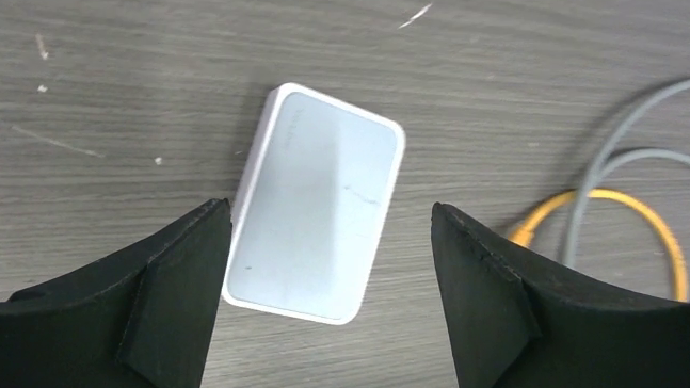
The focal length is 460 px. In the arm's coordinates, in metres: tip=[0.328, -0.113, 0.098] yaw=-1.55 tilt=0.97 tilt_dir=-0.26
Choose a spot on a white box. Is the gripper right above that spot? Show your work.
White box: pixel (322, 164)
Going straight down, the gripper lands at: (277, 203)
Offset right in the image ≈ 0.021 m
Offset up in the image ≈ 0.018 m
Image right, in the arm's axes = (cos(yaw), sin(yaw)) = (cos(-1.55), sin(-1.55)) = (0.021, -1.000)
Image up, in the arm's axes = (-sin(yaw), cos(yaw)) = (1.000, 0.021)
Move = offset right × image right + offset up × image up = 0.021 × (0.021, -1.000) + 0.018 × (1.000, 0.021) = (0.018, -0.021) m
Goal = tip + move = (0.328, -0.113) + (0.018, -0.021) = (0.346, -0.134) m
Distance to move = √(0.018² + (-0.021)²) = 0.028 m
Lined up (within 0.02 m)? 0.028 ≥ 0.02, so no
